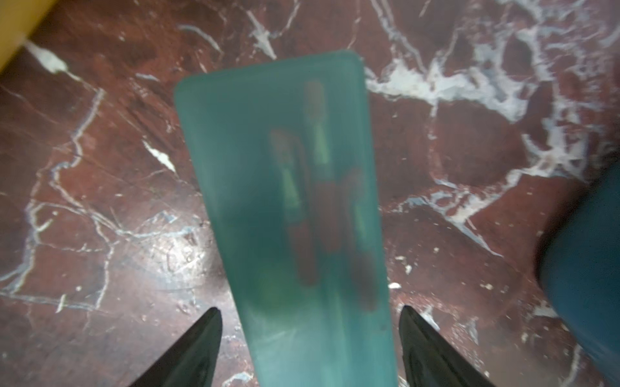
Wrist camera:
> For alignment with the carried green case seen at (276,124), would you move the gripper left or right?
Left.
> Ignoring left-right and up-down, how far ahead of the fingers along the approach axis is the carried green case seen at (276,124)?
0.022 metres.
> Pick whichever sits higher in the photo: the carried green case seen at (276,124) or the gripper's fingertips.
The carried green case seen at (276,124).
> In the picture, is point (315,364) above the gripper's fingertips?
No.
